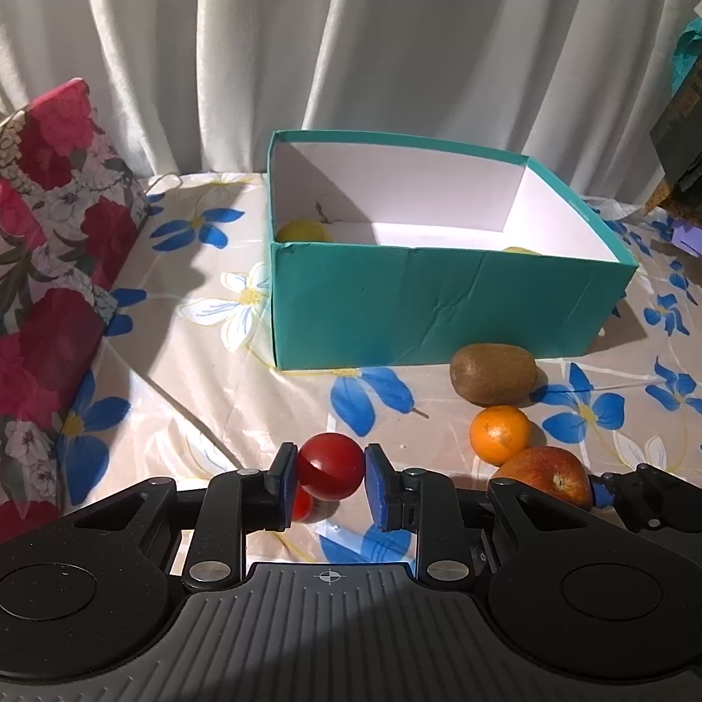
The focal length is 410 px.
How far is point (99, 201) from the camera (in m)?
0.326
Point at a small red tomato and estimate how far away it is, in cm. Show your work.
Location: (331, 468)
Edge pixels: (330, 432), (330, 500)
Size in the image = 500 − 432 = 68 px
Real size ≈ 2.4 cm
Depth = focal length × real size / size in the image = 410 × 2.4 / 68 = 14.5 cm
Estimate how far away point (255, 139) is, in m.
0.463
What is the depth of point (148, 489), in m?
0.087
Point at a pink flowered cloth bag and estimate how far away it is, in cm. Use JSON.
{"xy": [17, 240], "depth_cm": 22.6}
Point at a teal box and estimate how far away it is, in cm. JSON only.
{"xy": [415, 276], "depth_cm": 23.4}
